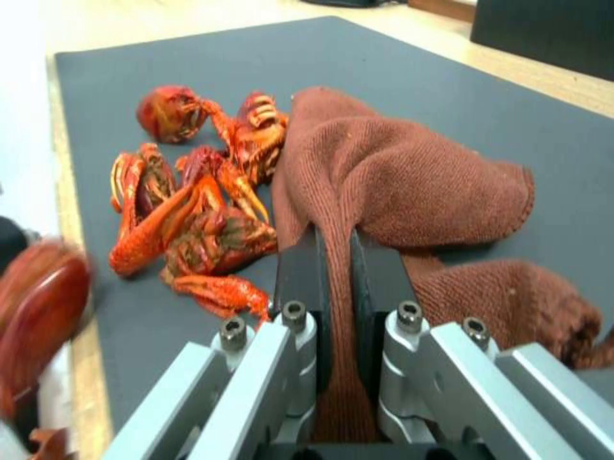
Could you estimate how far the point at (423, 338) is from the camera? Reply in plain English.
In this image, the depth of the point at (423, 338) is roughly 7.8cm.
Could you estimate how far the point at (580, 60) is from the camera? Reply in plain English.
In this image, the depth of the point at (580, 60) is roughly 36.7cm.
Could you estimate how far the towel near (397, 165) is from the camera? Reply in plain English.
In this image, the depth of the towel near (397, 165) is roughly 14.6cm.
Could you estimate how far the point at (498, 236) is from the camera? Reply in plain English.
In this image, the depth of the point at (498, 236) is roughly 16.7cm.
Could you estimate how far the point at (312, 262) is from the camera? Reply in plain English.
In this image, the depth of the point at (312, 262) is roughly 10.8cm.
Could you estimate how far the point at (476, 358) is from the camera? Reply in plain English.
In this image, the depth of the point at (476, 358) is roughly 6.9cm.
